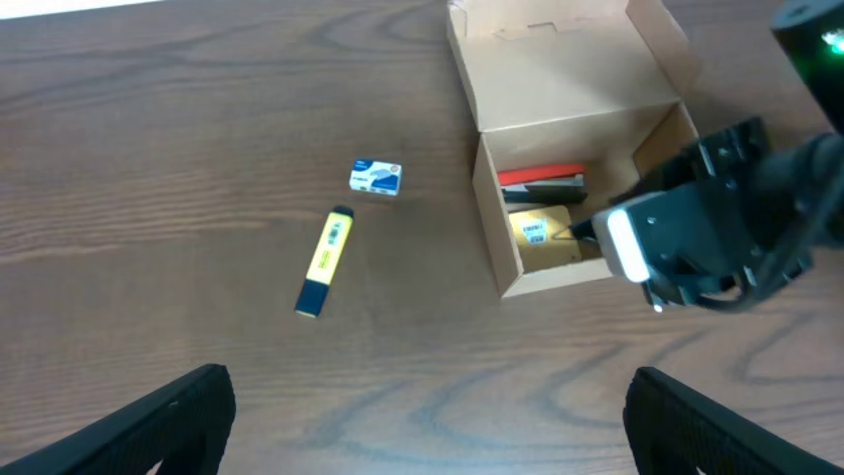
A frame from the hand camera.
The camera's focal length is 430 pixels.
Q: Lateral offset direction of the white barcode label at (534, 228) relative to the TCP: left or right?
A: right
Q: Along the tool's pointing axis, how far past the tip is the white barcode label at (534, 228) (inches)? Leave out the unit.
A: 12.9
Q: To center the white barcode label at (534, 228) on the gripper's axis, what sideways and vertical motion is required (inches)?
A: right: 4.4, down: 4.5
